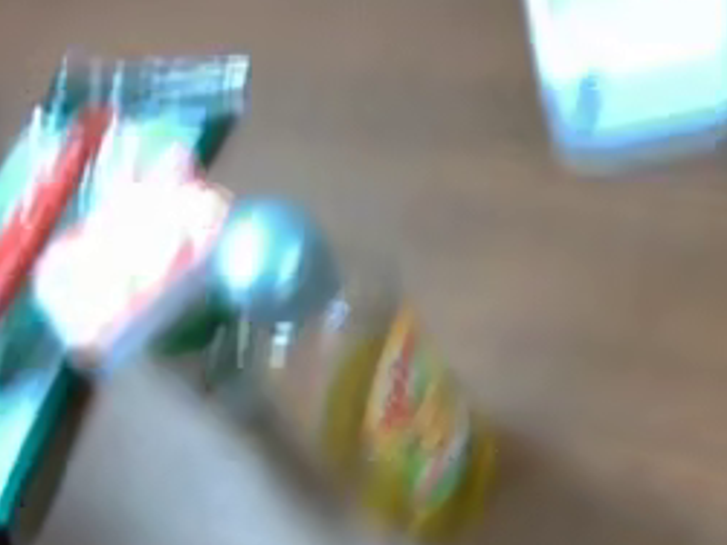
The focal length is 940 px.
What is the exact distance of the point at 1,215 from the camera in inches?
19.27

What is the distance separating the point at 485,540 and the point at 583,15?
0.23 m

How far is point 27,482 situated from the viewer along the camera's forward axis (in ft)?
1.47

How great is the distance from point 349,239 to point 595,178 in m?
0.12

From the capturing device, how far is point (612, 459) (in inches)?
13.93

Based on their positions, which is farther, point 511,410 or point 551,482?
point 511,410

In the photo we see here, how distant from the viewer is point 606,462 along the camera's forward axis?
0.35m

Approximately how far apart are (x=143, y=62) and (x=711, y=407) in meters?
0.43

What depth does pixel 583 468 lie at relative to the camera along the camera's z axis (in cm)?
35.6

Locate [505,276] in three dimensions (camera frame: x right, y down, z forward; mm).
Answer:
(65, 2, 420)

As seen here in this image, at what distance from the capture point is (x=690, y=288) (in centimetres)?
38.2

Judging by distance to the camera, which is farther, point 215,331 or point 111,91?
point 111,91

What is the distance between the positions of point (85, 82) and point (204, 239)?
1.071 feet

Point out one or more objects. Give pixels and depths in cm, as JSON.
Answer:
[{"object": "bottle", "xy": [383, 401], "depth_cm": 29.1}]

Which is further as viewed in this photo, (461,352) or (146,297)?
(461,352)

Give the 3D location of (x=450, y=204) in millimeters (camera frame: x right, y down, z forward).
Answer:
(44, -33, 457)

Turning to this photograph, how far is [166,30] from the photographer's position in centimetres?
63.0

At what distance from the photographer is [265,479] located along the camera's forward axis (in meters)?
0.41
